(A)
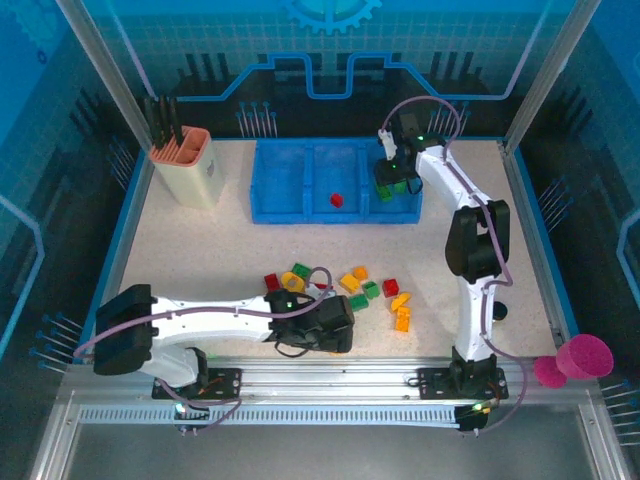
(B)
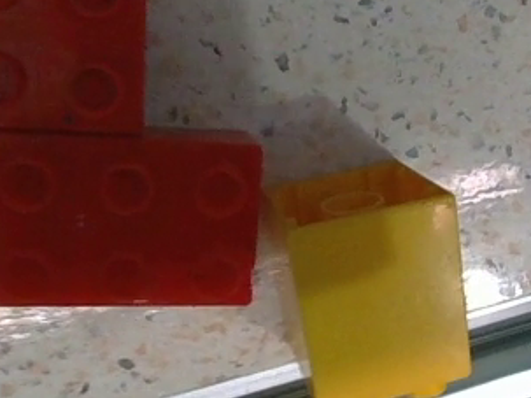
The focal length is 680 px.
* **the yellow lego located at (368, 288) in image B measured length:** 48 millimeters
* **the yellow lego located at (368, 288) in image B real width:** 31 millimeters
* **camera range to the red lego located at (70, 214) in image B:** 117 millimeters
